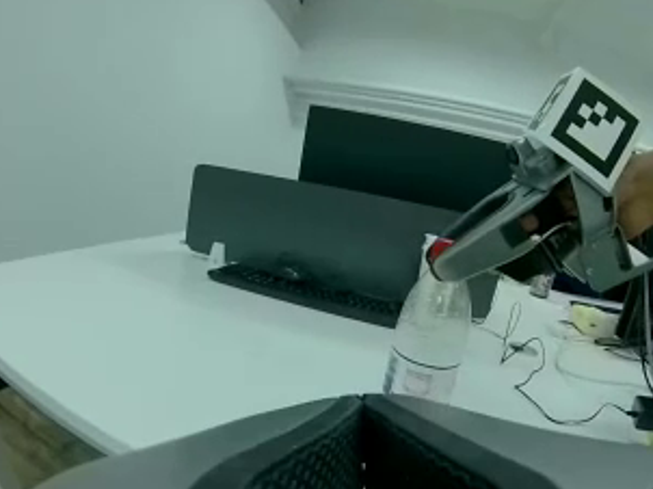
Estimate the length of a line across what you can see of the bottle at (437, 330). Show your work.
Physical size ≈ 6.3 cm
Edges: (398, 321), (468, 338)
Apparent size = √((468 - 398)² + (338 - 321)²) = 72 px
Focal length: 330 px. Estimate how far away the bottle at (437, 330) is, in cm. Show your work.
Distance = focal length × physical size / apparent size = 330 × 6.3 / 72 = 28.9 cm
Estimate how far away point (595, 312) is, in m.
0.789
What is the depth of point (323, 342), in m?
0.541
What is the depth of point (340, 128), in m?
0.862
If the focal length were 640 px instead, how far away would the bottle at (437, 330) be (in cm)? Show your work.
Distance = focal length × physical size / apparent size = 640 × 6.3 / 72 = 56.0 cm
